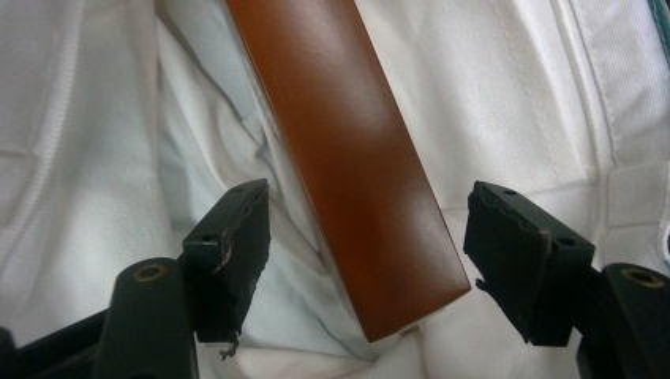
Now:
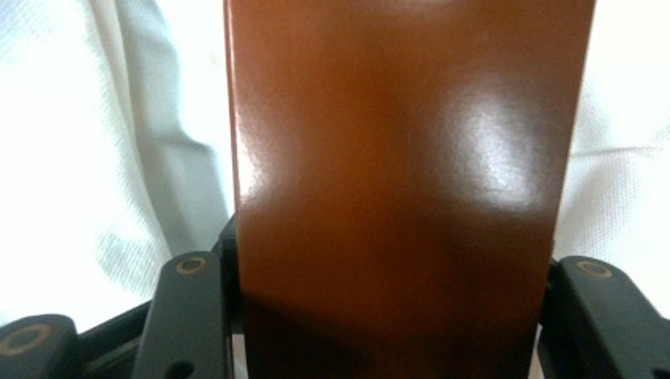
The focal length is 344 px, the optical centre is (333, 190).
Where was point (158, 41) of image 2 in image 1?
[173, 164]
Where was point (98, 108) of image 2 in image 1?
[154, 201]
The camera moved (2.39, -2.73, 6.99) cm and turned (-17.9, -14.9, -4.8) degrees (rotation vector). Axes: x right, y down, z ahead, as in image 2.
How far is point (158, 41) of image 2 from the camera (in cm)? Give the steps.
Same point in image 1: (173, 164)
Lens distortion: small
Corrected for the turn = (173, 164) rotated by (17.9, 14.9, 4.8) degrees = (272, 46)
Parallax in x = 272 − 158 = 114 px
Pixels from centre = 272 − 333 = -61 px
Depth = (focal length × move right − pixels from centre × move ahead) ÷ parallax = (344 × 2.39 − (-61) × 6.99) ÷ 114 = (822.16 − (-426.39)) ÷ 114 = 1248.55 ÷ 114 = 11.0 cm
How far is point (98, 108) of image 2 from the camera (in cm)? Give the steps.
Same point in image 1: (154, 201)
Lens distortion: small
Corrected for the turn = (154, 201) rotated by (17.9, 14.9, 4.8) degrees = (256, 84)
Parallax in x = 256 − 98 = 158 px
Pixels from centre = 256 − 333 = -77 px
Depth = (focal length × move right − pixels from centre × move ahead) ÷ parallax = (344 × 2.39 − (-77) × 6.99) ÷ 158 = (822.16 − (-538.23)) ÷ 158 = 1360.39 ÷ 158 = 8.6 cm
